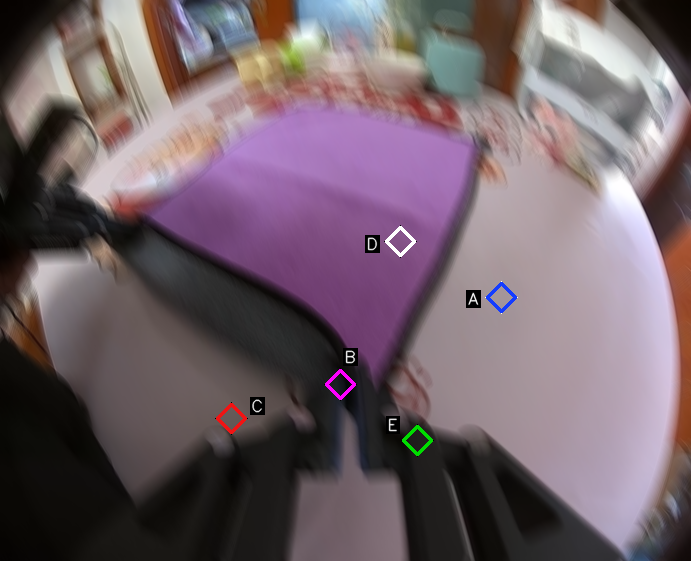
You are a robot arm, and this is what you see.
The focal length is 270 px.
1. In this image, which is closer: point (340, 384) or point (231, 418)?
point (340, 384)
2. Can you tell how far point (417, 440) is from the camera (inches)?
about 2.5 in
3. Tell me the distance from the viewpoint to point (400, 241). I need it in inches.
about 7.6 in
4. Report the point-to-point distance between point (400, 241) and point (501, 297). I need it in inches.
about 3.5 in
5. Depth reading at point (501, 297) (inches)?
about 6.9 in
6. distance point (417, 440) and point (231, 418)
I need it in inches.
about 5.0 in
